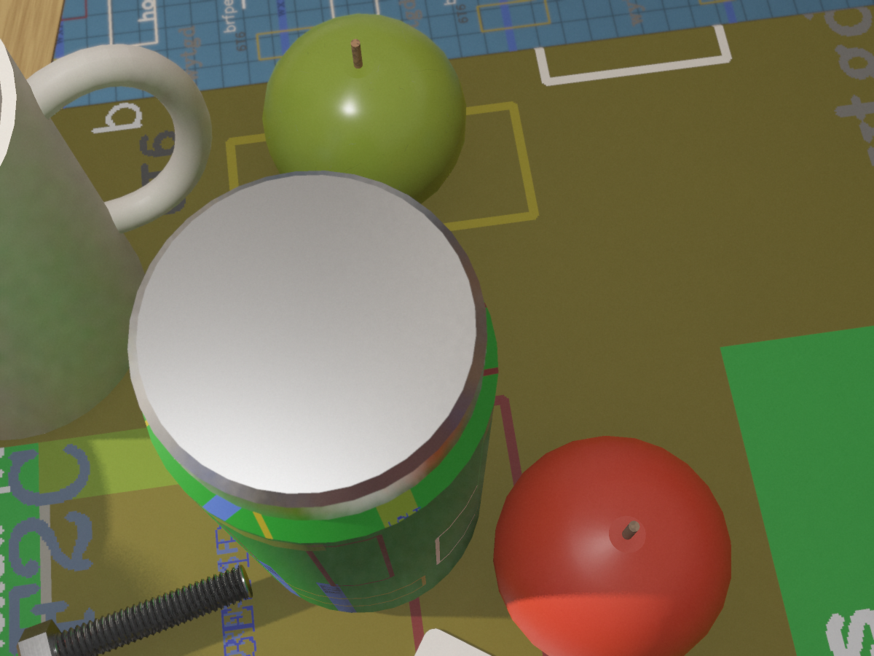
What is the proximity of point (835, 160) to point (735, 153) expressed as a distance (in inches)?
1.25

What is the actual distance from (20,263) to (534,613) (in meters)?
0.146

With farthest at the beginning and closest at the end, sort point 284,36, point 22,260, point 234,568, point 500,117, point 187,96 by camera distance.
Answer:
point 284,36, point 500,117, point 234,568, point 187,96, point 22,260

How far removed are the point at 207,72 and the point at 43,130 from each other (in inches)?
46.94

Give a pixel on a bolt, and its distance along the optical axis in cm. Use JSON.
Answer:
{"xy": [138, 618], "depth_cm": 29.5}

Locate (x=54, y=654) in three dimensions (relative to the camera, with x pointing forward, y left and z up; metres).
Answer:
(0.291, 0.101, -0.086)

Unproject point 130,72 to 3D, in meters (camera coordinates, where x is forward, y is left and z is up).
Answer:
(0.262, 0.073, 0.061)

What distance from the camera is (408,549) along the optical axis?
228 millimetres

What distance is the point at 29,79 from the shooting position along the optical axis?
0.841 ft

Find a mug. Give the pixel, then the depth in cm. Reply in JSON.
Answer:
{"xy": [76, 233], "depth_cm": 27.3}

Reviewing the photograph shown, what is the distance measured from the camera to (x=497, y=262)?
0.344 m

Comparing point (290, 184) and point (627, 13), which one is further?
point (627, 13)

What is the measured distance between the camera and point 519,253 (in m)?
0.345

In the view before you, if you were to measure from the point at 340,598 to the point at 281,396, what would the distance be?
0.332 feet

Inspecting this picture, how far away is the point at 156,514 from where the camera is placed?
0.317m

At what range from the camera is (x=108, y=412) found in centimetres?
32.8

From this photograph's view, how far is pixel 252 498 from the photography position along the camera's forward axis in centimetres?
18.1

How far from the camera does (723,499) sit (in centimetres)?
31.7

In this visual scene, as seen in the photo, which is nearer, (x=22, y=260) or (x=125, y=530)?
(x=22, y=260)
